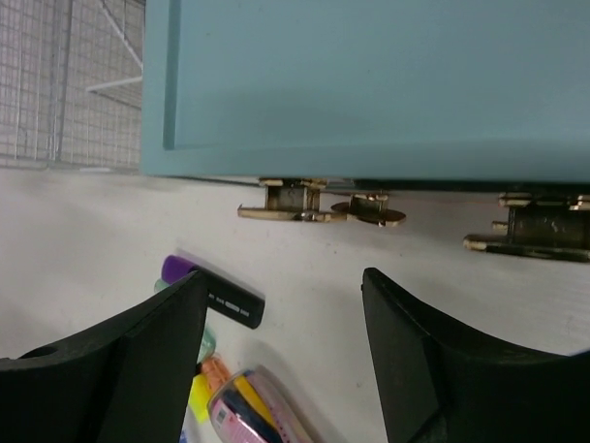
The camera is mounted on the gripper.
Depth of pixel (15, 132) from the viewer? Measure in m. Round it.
It's about 0.55 m away.
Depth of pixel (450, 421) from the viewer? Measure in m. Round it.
It's about 0.06 m away.
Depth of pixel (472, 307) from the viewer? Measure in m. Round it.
It's about 0.21 m away.
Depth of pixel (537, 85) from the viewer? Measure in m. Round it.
It's about 0.07 m away.
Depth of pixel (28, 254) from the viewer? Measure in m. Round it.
It's about 0.52 m away.
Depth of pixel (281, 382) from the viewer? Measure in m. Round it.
It's about 0.28 m away.
